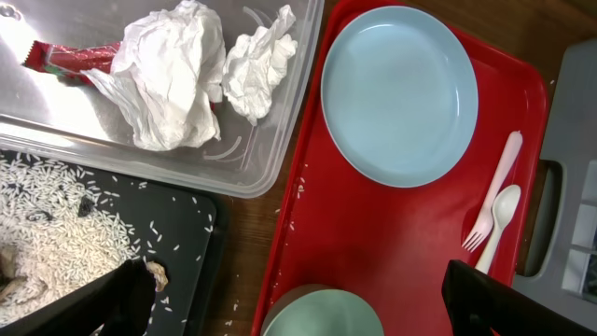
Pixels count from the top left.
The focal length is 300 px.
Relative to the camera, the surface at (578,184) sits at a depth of 13.5 inches.
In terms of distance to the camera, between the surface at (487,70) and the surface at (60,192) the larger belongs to the surface at (487,70).
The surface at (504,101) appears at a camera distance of 14.6 inches.
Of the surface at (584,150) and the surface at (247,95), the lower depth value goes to the surface at (247,95).
